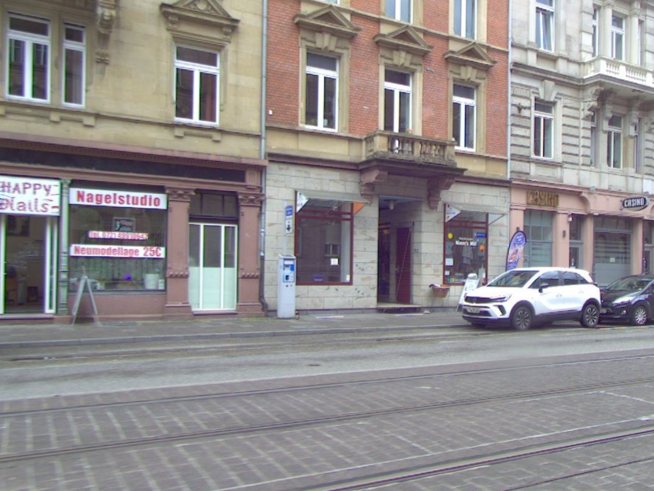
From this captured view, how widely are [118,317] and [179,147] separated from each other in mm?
4318

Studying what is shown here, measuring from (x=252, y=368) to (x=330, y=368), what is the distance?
4.05 ft

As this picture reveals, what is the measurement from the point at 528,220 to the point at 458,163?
3.84 metres

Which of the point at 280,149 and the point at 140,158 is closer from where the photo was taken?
the point at 140,158

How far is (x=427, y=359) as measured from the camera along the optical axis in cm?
956

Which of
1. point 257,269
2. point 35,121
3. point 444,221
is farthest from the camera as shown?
point 444,221

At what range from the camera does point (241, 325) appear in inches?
556

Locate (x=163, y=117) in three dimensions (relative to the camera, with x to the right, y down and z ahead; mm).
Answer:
(-4124, -3098, 15739)

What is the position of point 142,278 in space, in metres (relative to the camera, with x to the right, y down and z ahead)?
(-4.68, 0.81, 15.70)

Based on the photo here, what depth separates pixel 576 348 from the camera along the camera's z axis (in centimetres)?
1031

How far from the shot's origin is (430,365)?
8.29 metres

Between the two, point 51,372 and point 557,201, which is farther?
point 557,201

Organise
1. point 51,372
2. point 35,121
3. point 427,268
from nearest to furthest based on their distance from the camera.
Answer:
point 51,372 < point 35,121 < point 427,268

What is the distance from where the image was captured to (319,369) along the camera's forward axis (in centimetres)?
857

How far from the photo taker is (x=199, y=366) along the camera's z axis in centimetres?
883

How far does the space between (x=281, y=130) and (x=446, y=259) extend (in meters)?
6.78

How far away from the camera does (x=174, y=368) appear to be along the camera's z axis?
28.3ft

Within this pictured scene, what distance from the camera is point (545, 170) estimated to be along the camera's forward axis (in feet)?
71.6

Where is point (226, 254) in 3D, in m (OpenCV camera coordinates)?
(-2.72, 0.24, 16.69)

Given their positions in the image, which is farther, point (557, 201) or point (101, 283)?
point (557, 201)

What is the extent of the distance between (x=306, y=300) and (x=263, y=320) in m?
2.52

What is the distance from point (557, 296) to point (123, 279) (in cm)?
1116

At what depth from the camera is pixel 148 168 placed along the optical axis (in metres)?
15.5
